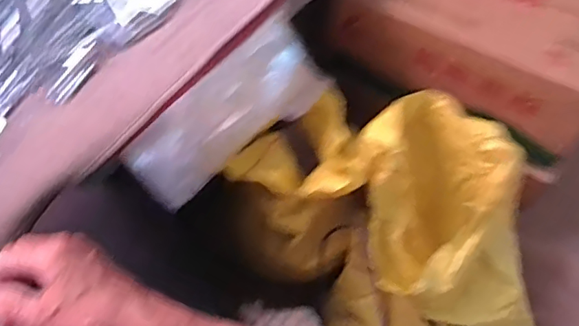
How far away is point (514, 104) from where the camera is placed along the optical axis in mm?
735

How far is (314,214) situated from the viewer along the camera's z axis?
2.360 feet

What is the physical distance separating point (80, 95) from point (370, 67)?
0.435 metres

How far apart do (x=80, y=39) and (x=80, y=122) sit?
0.100 meters

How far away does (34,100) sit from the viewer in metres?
0.535

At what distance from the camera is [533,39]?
71.6cm

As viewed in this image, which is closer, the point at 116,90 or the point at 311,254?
the point at 116,90

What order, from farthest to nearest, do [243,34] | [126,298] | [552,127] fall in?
[552,127]
[243,34]
[126,298]

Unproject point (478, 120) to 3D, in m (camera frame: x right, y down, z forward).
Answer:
(0.263, -0.060, 0.730)

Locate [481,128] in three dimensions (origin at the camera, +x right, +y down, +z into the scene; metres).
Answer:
(0.265, -0.047, 0.729)

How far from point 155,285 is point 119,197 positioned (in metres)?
0.193

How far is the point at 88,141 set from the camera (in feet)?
1.688

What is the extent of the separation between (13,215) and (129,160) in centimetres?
12.3

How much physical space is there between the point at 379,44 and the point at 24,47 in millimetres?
487

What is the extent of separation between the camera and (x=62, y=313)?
0.332 metres

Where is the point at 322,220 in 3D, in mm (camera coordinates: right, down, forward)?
(46, 80, 732)

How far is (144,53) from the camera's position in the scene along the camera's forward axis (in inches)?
22.28

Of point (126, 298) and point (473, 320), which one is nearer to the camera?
point (126, 298)

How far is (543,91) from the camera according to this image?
28.12 inches

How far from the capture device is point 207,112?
59.2 centimetres

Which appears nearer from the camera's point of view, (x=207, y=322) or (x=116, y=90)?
(x=207, y=322)

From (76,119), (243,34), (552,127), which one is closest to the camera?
(76,119)

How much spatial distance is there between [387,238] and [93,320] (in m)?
0.453
